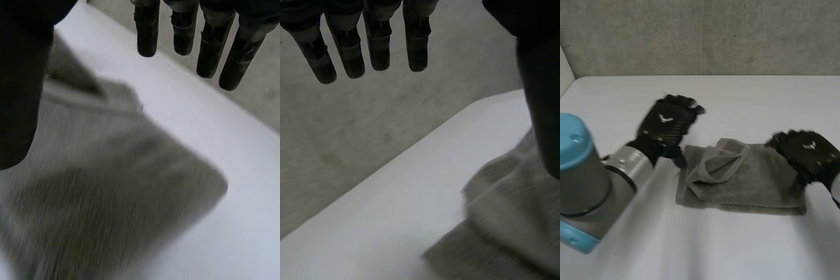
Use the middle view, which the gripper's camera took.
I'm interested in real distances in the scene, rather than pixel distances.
What's the as-the-crow-flies distance from point (x=398, y=177) to point (x=373, y=111)? 9 inches
What's the as-the-crow-flies distance from point (x=508, y=43) to point (x=305, y=218)? 46 inches
What's the as-the-crow-flies distance from point (x=367, y=102) to point (x=367, y=95)? 1 inch
Can you tell how far point (x=398, y=177) is from the camera? 24 inches
